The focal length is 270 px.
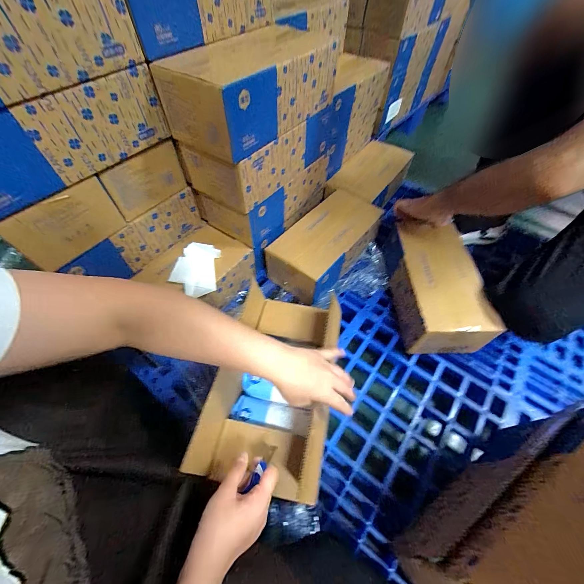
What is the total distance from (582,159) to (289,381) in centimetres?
47.1

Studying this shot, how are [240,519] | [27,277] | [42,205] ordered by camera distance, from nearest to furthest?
[27,277], [240,519], [42,205]

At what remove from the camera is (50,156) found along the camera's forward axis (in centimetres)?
39.3

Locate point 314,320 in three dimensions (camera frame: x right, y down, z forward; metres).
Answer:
(0.048, 0.062, 0.576)

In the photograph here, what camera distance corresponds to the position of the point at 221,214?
2.141ft

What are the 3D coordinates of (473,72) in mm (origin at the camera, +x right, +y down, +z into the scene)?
(893, -1079, 1318)

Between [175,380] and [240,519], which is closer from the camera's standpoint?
[240,519]

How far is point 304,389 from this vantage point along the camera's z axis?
14.39 inches

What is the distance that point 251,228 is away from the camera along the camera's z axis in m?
0.627

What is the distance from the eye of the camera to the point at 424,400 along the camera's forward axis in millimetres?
587

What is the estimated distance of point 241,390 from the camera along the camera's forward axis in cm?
51.1

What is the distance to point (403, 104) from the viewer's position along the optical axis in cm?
127.9

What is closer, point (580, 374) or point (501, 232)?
point (580, 374)

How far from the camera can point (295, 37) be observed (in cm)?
54.9

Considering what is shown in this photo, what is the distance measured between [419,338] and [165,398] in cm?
57.1

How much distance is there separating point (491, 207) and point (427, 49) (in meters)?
1.189

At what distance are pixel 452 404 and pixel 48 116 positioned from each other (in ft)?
2.843

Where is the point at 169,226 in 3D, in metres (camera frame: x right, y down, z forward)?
(-0.290, -0.155, 0.635)

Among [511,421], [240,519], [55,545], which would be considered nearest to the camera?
[55,545]

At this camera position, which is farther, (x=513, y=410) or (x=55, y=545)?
(x=513, y=410)

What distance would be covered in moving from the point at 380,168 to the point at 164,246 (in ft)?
2.338

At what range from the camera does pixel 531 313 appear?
56.0 cm

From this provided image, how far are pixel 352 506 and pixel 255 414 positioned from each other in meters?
0.252
